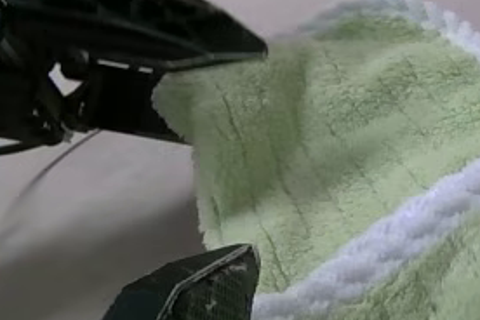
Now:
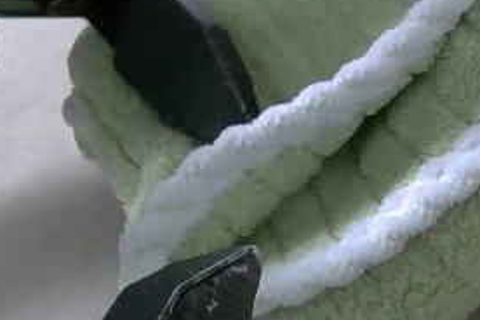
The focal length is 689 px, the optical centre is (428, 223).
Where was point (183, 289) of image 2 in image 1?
on the gripper
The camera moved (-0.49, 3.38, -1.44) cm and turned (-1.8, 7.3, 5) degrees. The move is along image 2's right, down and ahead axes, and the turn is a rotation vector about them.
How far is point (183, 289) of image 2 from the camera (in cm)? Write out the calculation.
Match in image 1: it moves with the camera, so can't triangulate
Depth ≈ 7.6 cm
